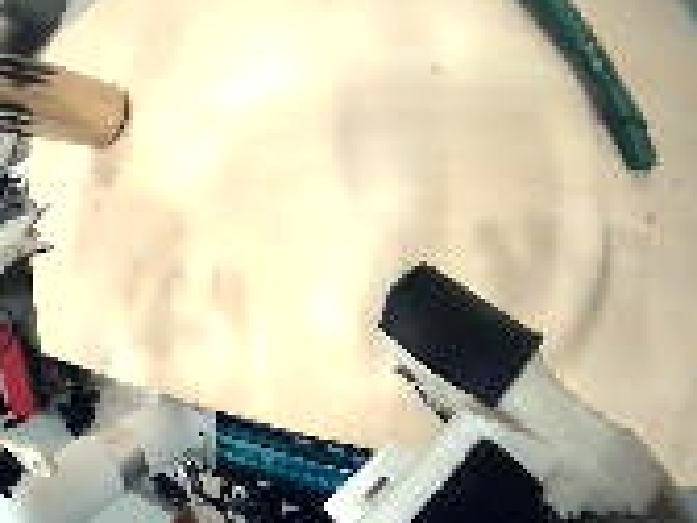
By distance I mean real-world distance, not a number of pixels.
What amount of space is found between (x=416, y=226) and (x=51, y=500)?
46.5cm

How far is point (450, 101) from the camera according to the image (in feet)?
0.951

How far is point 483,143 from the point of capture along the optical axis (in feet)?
0.929

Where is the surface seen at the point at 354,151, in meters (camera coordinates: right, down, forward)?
(0.009, -0.106, 0.312)

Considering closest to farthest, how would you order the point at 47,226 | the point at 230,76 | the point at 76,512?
1. the point at 76,512
2. the point at 230,76
3. the point at 47,226

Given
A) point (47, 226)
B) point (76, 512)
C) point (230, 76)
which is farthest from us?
point (47, 226)

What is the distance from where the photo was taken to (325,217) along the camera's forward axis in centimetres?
31.8

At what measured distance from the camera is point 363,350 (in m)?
0.308

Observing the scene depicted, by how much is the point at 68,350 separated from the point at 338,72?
0.664m

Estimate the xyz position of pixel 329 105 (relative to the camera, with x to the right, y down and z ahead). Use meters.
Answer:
(-0.012, -0.159, 0.317)

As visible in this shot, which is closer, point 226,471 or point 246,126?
point 246,126

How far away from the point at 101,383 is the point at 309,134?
1999 millimetres

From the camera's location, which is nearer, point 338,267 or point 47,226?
point 338,267

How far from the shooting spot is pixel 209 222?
35.3cm

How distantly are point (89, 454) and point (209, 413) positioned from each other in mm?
186

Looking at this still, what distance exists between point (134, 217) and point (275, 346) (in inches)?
11.01

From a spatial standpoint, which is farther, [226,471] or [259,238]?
[226,471]

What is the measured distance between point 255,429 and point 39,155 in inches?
28.46

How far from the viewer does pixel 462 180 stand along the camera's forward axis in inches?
11.35

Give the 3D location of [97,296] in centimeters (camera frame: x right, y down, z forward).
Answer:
(-40.9, 4.0, 41.3)

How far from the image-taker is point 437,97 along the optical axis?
29.2 cm

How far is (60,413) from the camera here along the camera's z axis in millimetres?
1384

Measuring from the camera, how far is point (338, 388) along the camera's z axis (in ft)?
1.027
